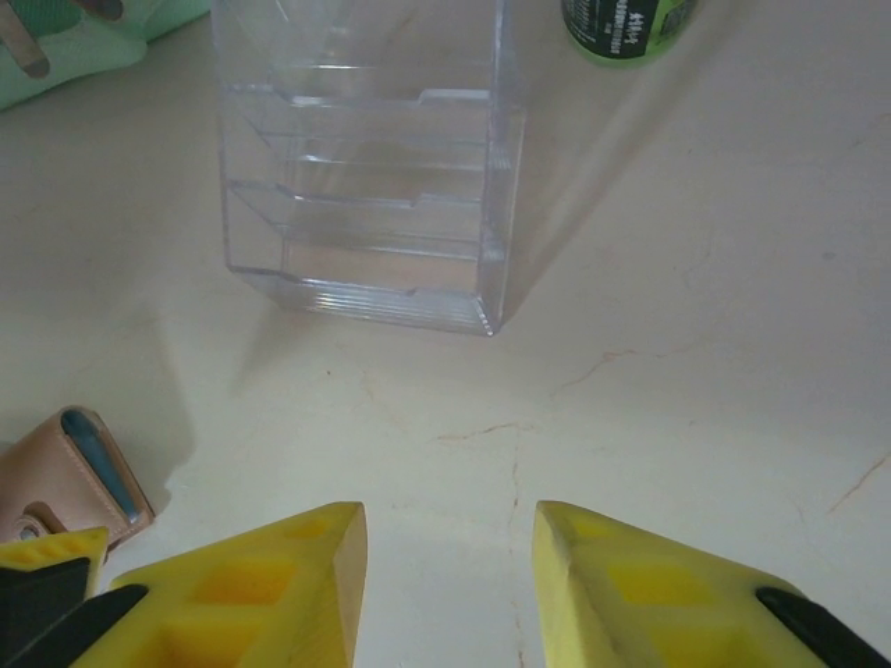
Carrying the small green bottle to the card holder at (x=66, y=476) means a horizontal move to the left in the frame.
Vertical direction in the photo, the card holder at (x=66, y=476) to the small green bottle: up.
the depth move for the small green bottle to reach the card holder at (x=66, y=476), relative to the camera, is farther
